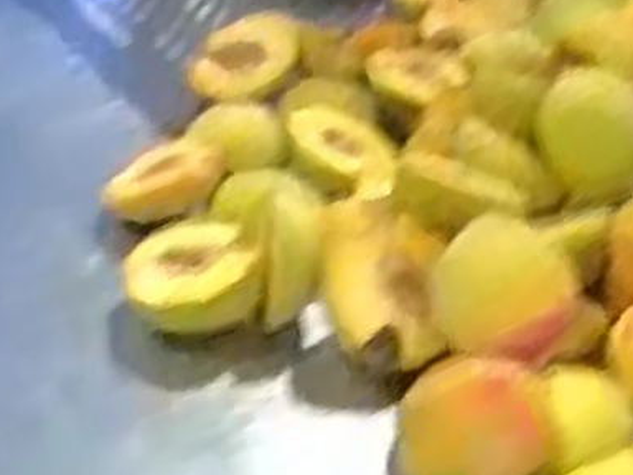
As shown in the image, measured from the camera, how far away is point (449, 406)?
508 millimetres

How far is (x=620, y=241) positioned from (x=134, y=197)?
0.229m

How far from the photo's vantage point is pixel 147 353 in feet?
1.808

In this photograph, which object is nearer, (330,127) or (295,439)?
(295,439)

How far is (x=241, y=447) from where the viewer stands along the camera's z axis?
0.512 meters

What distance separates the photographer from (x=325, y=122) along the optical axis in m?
0.689

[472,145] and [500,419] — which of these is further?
[472,145]

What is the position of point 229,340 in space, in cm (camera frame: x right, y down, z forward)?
(-3.8, 4.5, 56.9)

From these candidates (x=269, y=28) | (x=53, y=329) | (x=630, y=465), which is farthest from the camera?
(x=269, y=28)

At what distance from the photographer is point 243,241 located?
1.886 feet

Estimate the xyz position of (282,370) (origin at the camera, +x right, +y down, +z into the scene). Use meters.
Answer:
(-0.015, 0.057, 0.561)

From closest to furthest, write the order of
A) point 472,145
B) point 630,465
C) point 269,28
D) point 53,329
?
point 630,465 → point 53,329 → point 472,145 → point 269,28

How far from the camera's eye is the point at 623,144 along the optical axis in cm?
63.2

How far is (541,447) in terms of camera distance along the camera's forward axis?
1.614 feet

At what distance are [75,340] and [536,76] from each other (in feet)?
0.884

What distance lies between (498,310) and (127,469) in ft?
0.539

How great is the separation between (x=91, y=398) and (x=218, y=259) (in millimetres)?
82

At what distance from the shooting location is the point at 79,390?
53.8 cm

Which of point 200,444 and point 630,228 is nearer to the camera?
point 200,444

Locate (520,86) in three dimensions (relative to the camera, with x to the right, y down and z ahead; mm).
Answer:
(101, -75, 666)

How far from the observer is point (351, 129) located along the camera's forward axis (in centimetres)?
69.5

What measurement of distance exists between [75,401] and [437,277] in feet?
0.521

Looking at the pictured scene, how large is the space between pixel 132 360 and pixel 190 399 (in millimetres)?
32
